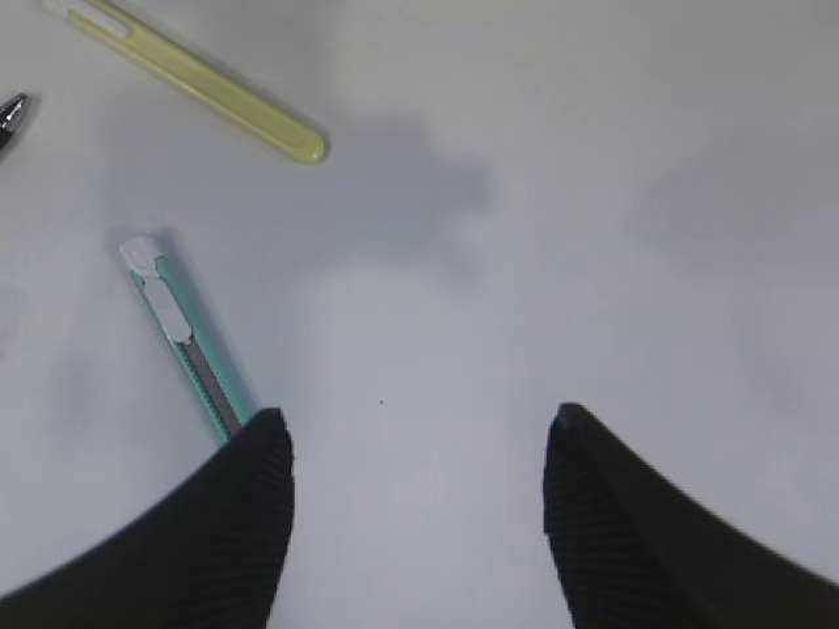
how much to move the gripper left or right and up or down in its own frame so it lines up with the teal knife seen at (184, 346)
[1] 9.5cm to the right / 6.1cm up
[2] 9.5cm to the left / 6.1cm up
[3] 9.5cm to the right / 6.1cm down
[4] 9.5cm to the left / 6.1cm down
4
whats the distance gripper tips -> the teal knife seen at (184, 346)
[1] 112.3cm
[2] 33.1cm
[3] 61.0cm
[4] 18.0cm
4
